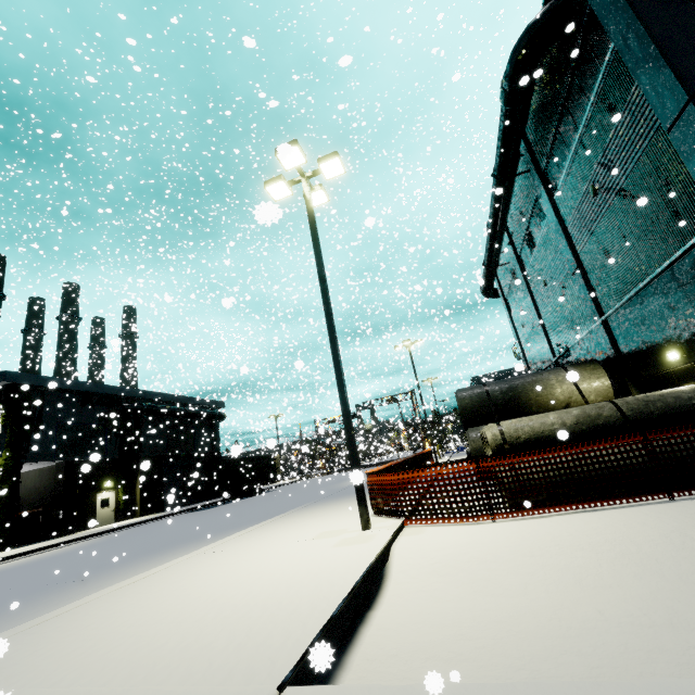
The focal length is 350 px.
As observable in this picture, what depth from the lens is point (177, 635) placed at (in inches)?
154

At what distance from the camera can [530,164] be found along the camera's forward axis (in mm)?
16781

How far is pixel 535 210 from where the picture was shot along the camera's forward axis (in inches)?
733

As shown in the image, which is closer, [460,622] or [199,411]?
[460,622]

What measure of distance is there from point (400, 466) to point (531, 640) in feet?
36.1

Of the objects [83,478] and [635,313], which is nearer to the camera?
[635,313]

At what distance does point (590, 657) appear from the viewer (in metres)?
3.03

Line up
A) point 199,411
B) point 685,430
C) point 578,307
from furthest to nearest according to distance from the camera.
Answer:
point 199,411
point 578,307
point 685,430

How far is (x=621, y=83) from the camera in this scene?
957 cm

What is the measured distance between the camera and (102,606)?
560cm

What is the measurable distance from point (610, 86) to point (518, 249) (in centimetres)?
1372

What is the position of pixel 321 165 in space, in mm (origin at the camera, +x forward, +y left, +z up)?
(10117, 743, 5296)

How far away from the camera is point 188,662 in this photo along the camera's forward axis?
3.24 meters

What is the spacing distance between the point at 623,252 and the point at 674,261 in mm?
2617

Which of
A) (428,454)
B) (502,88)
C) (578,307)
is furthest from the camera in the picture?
(428,454)

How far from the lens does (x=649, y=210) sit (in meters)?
9.83

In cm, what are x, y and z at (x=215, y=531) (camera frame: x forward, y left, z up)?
(1388, 527, -735)

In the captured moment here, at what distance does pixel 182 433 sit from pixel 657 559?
127 ft

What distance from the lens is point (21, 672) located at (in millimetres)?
3727

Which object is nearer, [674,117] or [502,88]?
[674,117]

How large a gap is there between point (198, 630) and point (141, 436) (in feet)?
105

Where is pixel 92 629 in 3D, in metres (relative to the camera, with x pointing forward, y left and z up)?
(4.65, 3.41, -3.77)

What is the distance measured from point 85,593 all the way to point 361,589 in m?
7.28
